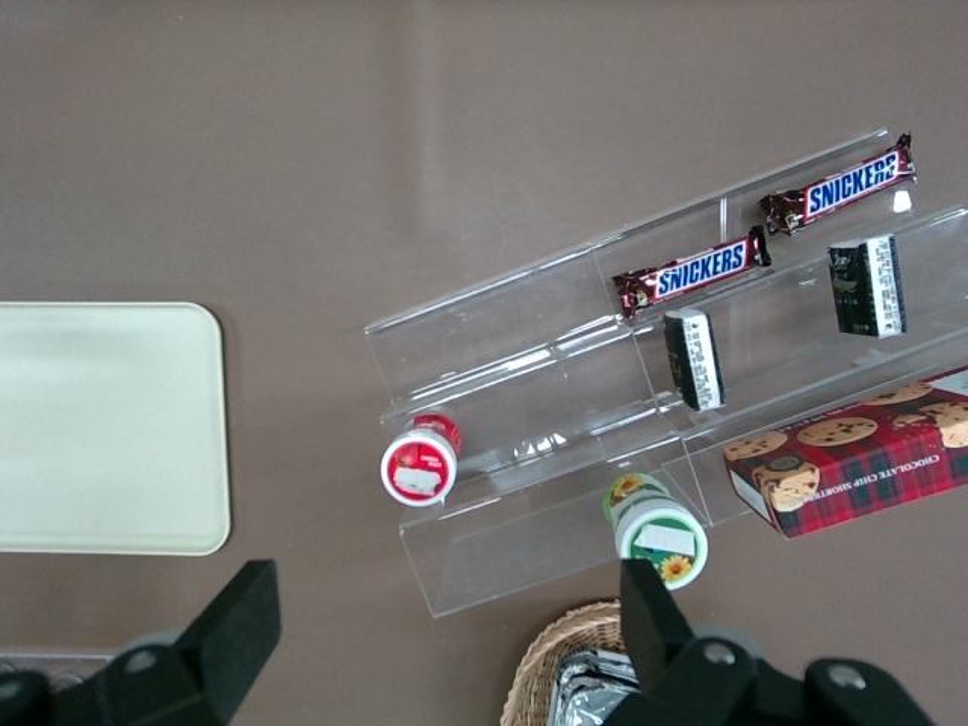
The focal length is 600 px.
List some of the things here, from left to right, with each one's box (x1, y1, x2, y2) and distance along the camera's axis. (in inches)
clear plastic organizer: [366, 130, 968, 616]; 22.5 in
white red-label bottle: [381, 413, 461, 507]; 16.6 in
wicker basket: [499, 600, 625, 726]; 22.2 in
silver foil packet: [548, 649, 640, 726]; 20.9 in
chocolate bar: [613, 225, 771, 319]; 18.9 in
chocolate bar: [664, 309, 724, 411]; 17.1 in
chocolate bar: [827, 236, 906, 337]; 16.6 in

